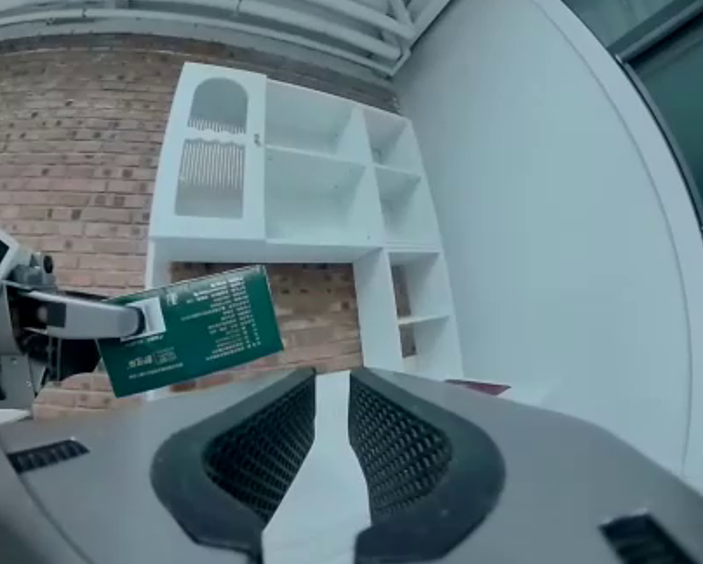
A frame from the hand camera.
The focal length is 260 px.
Is distance camera to the shelves near (301, 195) smaller than 70 cm?
Answer:
Nope
Which has the larger depth value, the surface at (234, 432) or the pack near (187, 329)?
Answer:
pack near (187, 329)
Which has the lower depth value, the surface at (162, 209) or the surface at (153, 359)?
Answer:
surface at (153, 359)
Can you estimate how far the pack near (187, 329) is from the shelves near (301, 195)? Answer in centimetres. Leave out the unit.
Answer:
91.9
how far away is the surface at (153, 359) from the surface at (399, 404)
Answer in centimetres. Leave out the unit.
Answer:
21.5
Please report the distance between the lens and the surface at (328, 202). Answer in centimetres. Leave out the unit.
Answer:
109.0
how far between the surface at (508, 312) and the surface at (162, 209)
Answer in centimetres. Leave out the unit.
Answer:
130.1
Out of the surface at (399, 404) and the surface at (508, 312), which one is the farther away?
Answer:
surface at (508, 312)
